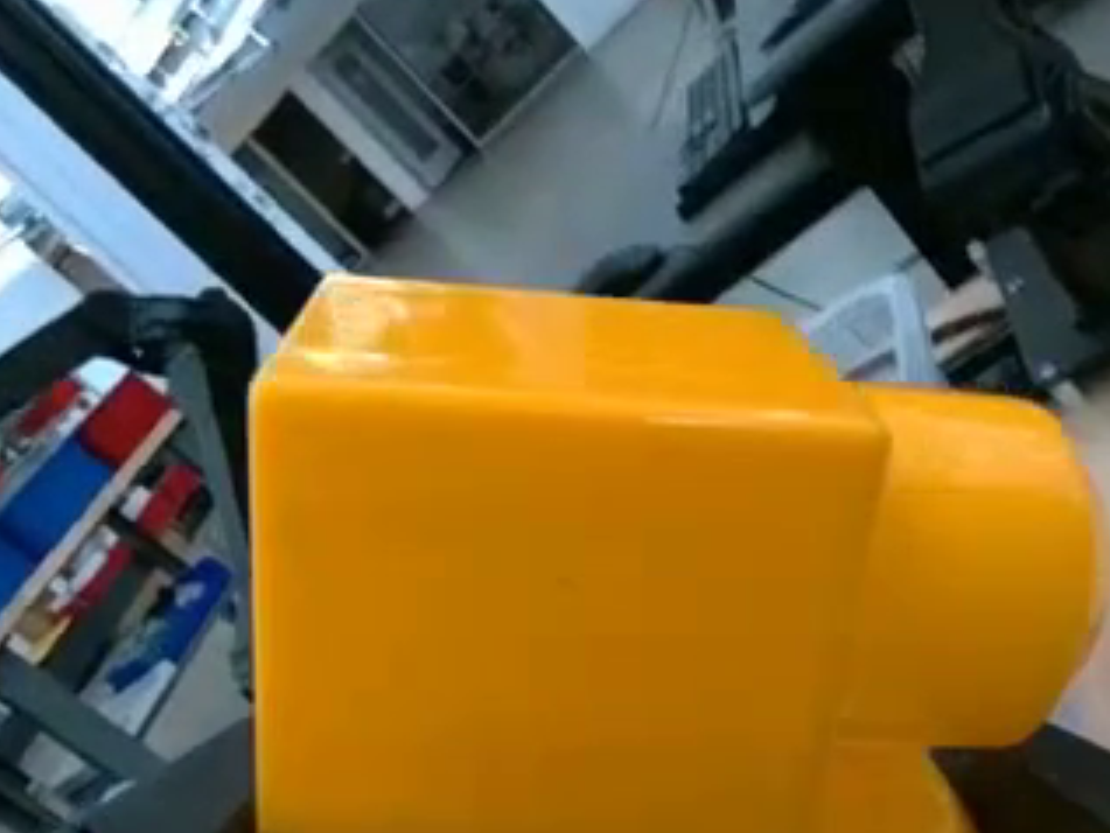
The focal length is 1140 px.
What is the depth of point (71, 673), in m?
3.670
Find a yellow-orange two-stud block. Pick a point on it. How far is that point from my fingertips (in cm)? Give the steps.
Where the fingertips would meet: at (639, 733), depth: about 10.9 cm
Yellow-orange two-stud block: at (674, 575), depth: about 7.2 cm
Ahead = object depth - fingertip depth = 7.2 - 10.9 = -3.7 cm
Right of the fingertips: about -0.1 cm
Down from the fingertips: about -1.6 cm
Straight-line distance = sqrt(ahead^2 + right^2 + down^2) = sqrt((-3.7)^2 + (-0.1)^2 + (-1.6)^2) = 4.0 cm
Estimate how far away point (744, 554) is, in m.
0.071
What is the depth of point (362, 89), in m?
4.921
